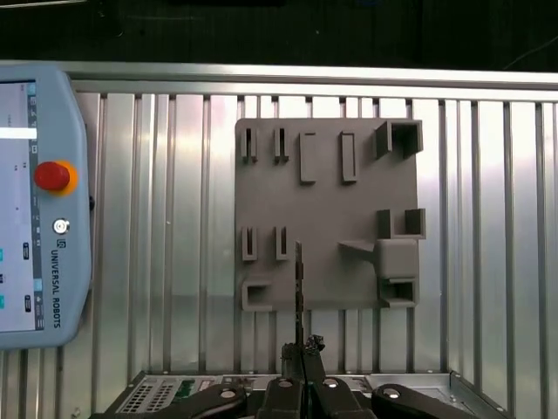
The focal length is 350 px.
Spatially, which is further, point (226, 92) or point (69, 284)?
point (226, 92)

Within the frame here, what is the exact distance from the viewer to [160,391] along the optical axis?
33.6 cm

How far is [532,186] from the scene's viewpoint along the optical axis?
404 millimetres

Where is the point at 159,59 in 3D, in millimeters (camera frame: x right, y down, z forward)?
(-405, -527, 1171)

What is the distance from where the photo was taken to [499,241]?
40.1cm

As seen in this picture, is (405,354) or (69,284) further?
(405,354)

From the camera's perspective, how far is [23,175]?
355 mm

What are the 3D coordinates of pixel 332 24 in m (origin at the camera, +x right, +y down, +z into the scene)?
(0.191, -0.663, 1.198)

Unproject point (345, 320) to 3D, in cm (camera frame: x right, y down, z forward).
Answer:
(7.8, 12.2, 39.4)

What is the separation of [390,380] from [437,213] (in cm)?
19.6

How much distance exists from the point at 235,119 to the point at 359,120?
5.59 inches

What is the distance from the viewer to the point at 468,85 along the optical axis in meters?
0.41

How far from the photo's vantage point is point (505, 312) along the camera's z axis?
15.67 inches

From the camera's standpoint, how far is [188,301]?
1.276 feet

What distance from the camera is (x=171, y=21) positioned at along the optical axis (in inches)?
46.39

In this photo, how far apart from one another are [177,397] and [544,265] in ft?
1.41

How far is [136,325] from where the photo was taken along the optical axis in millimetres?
386

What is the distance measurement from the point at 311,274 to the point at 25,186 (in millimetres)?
317

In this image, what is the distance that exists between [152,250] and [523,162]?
44.5 centimetres

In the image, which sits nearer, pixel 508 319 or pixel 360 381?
pixel 360 381

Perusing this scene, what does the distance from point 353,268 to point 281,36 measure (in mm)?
1048
